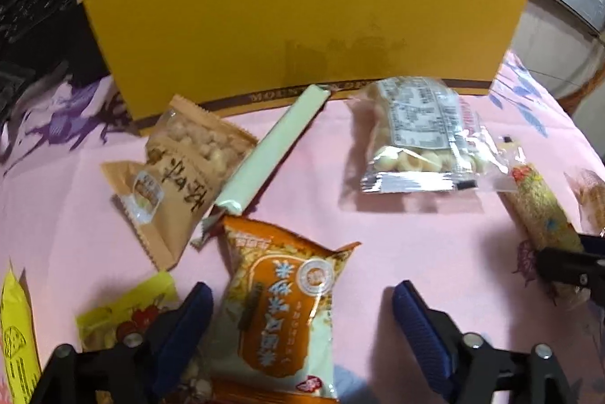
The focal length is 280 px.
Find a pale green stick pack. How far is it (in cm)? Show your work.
Location: (274, 151)
Edge pixels: (247, 157), (271, 175)
Apparent size = sqrt((271 - 247)**2 + (175 - 157)**2) = 30 px
True size ~ 1.4 cm
Depth = focal length * true size / apparent size = 280 * 1.4 / 30 = 13.1 cm
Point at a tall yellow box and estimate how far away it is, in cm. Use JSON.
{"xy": [302, 20], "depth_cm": 13.5}
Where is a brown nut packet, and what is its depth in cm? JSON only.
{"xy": [180, 172], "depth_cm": 12.2}
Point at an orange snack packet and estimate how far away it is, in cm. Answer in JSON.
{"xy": [283, 316], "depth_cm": 9.8}
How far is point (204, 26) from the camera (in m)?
0.124
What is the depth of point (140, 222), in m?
0.115
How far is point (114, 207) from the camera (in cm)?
14.6
